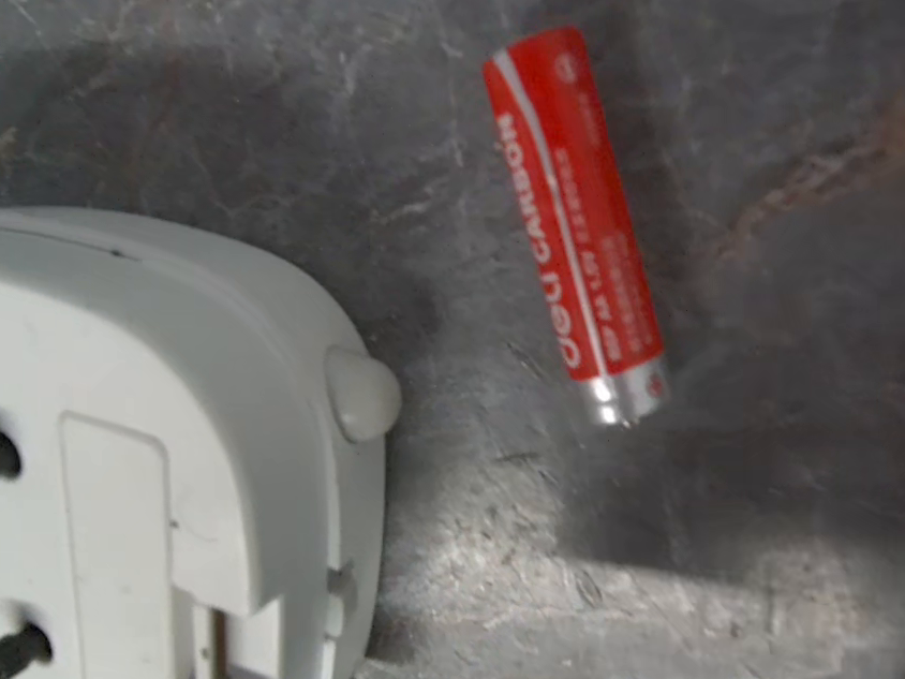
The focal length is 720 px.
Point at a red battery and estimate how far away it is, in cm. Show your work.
Position in the image: (542, 89)
Endpoints: (529, 243), (630, 216)
Apparent size = sqrt((630 - 529)^2 + (243 - 216)^2) = 105 px
Actual size ≈ 1.3 cm
Distance = focal length * actual size / apparent size = 720 * 1.3 / 105 = 8.9 cm
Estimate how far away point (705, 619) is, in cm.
11.6
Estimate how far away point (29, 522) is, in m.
0.10
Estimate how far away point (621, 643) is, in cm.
12.3
